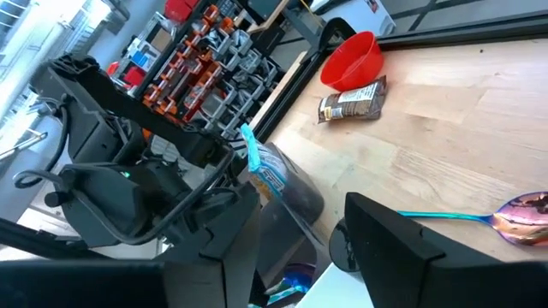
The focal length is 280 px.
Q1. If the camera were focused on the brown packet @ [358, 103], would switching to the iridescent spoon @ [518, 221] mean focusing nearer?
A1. yes

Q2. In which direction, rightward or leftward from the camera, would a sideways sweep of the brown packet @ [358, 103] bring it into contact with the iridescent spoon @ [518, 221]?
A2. rightward

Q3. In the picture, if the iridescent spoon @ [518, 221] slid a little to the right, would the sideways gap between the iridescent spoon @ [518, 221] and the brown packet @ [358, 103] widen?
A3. yes

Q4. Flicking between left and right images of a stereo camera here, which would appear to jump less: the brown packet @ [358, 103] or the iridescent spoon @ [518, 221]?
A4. the brown packet

